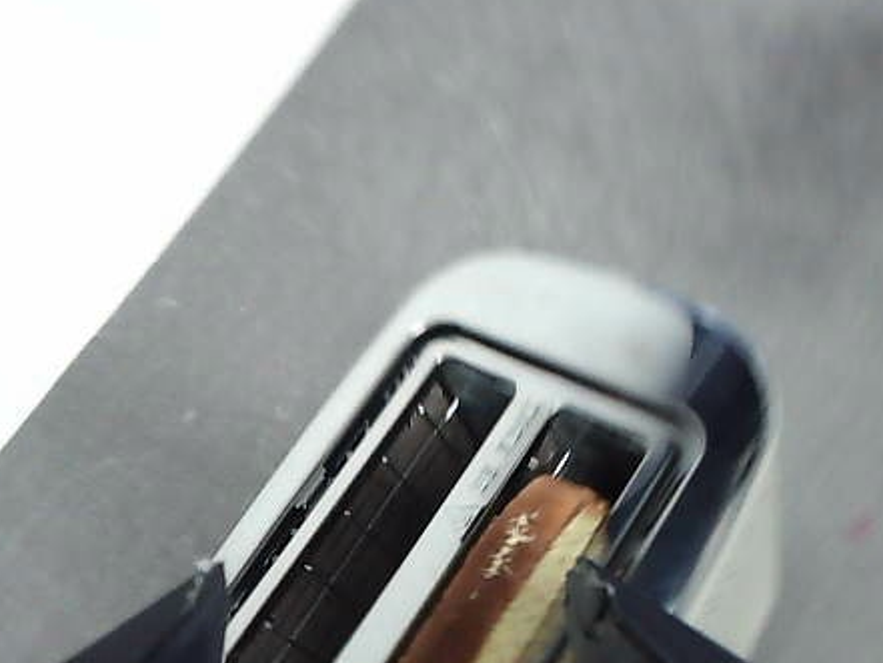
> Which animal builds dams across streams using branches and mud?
The beaver
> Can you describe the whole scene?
A light-coloured toaster with two long slots sits on a grey surface, with a piece of bread in one slot and the other empty. Two dark gripper fingertips poke in at the bottom of the view. The top left corner is bright white.
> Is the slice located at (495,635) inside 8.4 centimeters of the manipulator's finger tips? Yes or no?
no
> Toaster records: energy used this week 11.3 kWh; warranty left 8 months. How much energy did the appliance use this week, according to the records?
It used 11.3 kWh this week.
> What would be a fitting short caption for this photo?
Bread in a two-slot toaster
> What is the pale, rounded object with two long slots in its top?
A toaster
